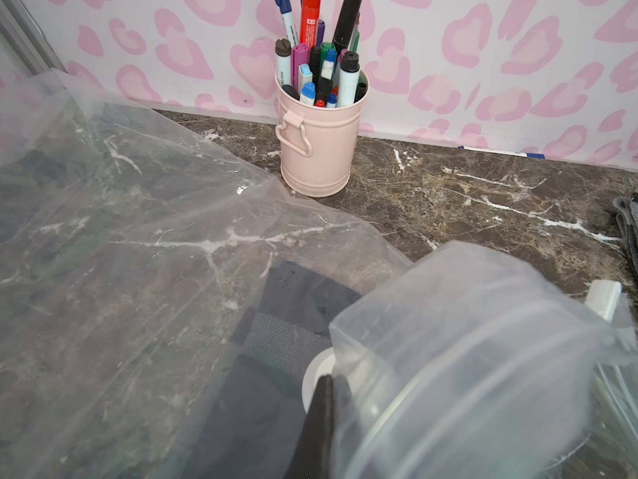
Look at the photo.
Is the spot at 581,93 more distant from the camera than 61 centimetres? Answer yes or no. Answer: No.
Which is the far one, the spot at 20,78 or the spot at 300,297? Answer: The spot at 20,78.
How far off is the spot at 262,66 from whoever took this picture? Use centimeters. No need to be exact. Write numbers in words. Answer: Thirty-seven centimetres.
Which sits in front relative to the camera, the spot at 481,133 or the spot at 65,341? Answer: The spot at 65,341.
So is the spot at 521,107 further from the camera than 70 centimetres, would you say? Answer yes or no. Answer: No.
